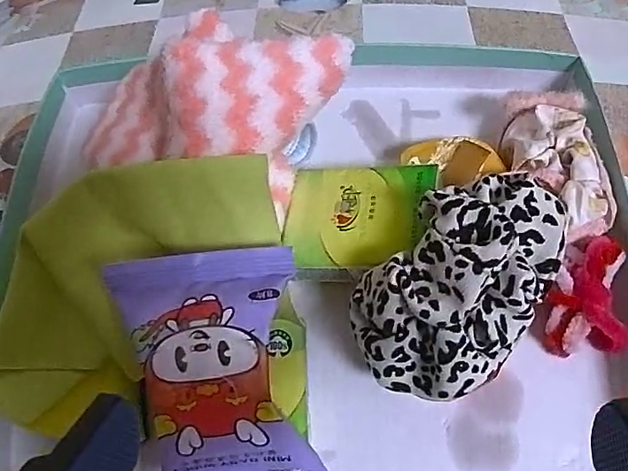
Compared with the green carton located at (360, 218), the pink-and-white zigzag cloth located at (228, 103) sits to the left in the photo.
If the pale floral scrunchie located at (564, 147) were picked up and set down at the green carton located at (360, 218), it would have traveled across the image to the left.
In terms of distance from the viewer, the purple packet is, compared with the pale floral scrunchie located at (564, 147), closer.
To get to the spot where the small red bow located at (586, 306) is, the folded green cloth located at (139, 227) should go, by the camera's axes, 6.8 in right, 1.3 in down and 1.1 in forward.
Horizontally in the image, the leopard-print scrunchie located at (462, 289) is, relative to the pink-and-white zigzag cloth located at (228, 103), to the right.
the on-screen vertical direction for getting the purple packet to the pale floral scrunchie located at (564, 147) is up
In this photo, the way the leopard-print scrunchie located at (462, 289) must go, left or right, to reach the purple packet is left.
